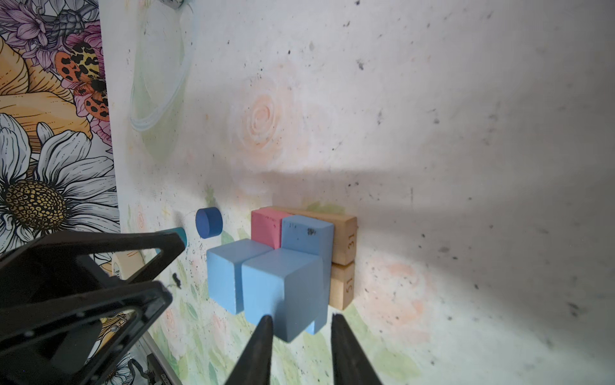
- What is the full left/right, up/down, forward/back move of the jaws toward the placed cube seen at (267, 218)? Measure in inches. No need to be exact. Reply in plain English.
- It needs 1 inch left, 1 inch up and 2 inches forward.
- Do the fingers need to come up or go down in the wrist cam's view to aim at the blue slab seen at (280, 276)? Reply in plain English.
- Nudge it up.
